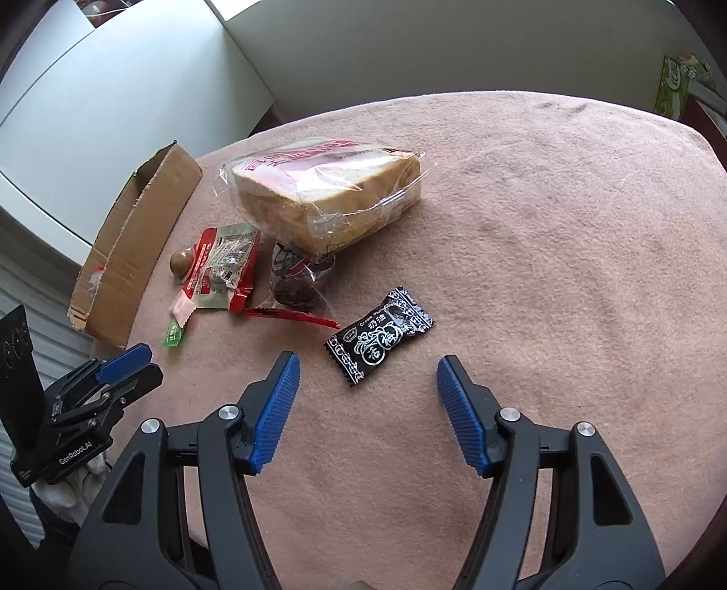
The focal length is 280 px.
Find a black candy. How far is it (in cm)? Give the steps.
Position in the image: (379, 341)
Edges: (338, 364), (418, 304)
Span in the image = √((418 - 338)² + (364 - 304)²) = 100 px
Real span ≈ 5.0 cm
Distance = focal length × real span / span in the image = 280 × 5.0 / 100 = 14.0 cm
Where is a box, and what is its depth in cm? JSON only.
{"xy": [136, 245], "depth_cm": 23.2}
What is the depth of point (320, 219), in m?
0.12
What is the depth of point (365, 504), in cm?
10.4
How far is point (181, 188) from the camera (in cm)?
28.0
